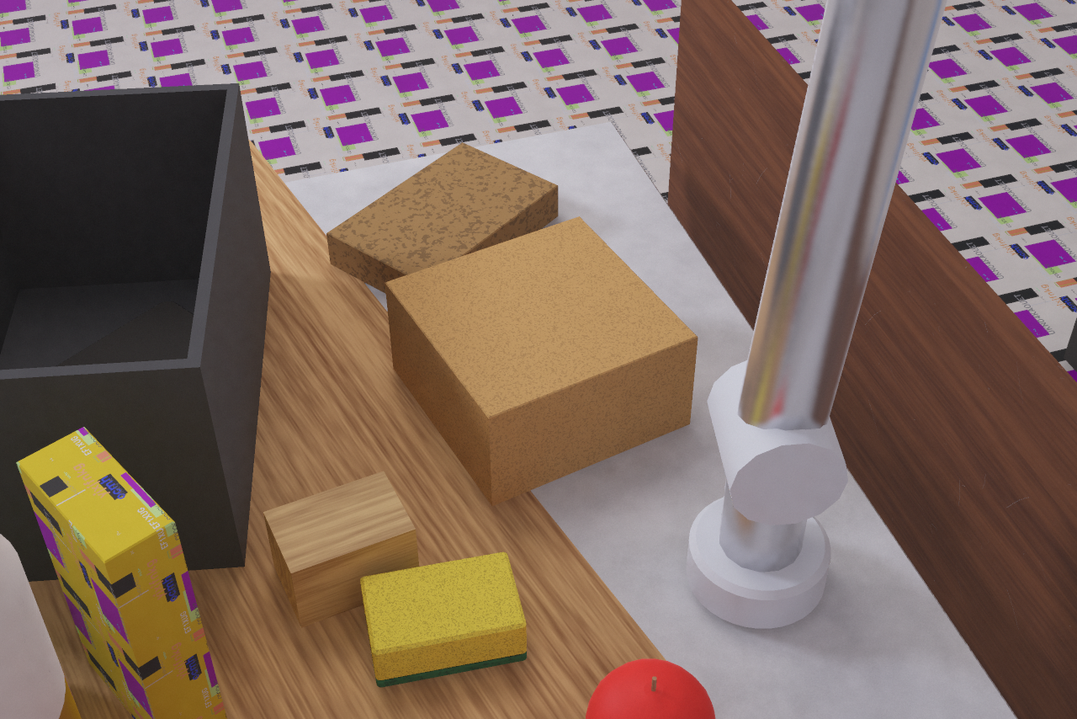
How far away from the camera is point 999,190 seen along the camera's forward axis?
8.624 feet

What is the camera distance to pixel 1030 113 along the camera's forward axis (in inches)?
111.25

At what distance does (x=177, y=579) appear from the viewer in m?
0.714

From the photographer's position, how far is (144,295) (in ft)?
3.570

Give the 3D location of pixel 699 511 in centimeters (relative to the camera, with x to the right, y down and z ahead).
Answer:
(10.5, 9.9, 92.5)

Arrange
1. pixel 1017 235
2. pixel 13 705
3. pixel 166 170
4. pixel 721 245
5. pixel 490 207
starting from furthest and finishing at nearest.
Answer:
pixel 1017 235, pixel 721 245, pixel 490 207, pixel 166 170, pixel 13 705

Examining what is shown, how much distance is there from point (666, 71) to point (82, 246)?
80.41 inches

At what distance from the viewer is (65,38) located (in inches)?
120.88

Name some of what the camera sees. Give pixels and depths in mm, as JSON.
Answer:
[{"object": "block", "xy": [339, 545], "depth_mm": 838}]

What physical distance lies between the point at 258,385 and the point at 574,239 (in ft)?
0.812

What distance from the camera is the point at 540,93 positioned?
2.893m

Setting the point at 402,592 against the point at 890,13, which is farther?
the point at 402,592

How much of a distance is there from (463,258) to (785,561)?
31.5 cm

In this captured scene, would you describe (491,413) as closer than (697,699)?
No

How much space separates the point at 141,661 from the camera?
2.386ft

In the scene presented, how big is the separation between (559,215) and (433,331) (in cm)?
26.8

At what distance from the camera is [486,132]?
2784mm

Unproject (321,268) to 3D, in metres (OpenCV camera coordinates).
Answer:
(-0.171, -0.071, 1.117)
